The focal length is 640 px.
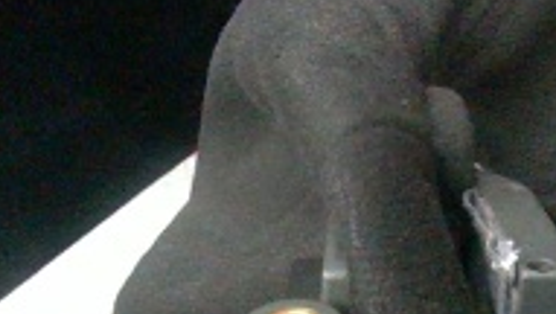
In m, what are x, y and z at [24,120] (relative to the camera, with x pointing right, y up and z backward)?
(-0.451, 0.063, -1.220)

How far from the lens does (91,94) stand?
1.252 m

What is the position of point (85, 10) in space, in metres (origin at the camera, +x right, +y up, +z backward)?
(-0.324, 0.251, -1.160)

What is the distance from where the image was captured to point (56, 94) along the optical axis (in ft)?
4.004

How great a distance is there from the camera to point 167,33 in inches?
49.35

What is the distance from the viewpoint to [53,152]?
1.283 m

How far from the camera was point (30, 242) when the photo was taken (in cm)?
137.3

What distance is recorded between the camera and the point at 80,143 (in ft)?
4.260

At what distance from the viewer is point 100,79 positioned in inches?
48.95

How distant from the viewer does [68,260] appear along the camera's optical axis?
1.452 metres

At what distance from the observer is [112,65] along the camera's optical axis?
4.064ft
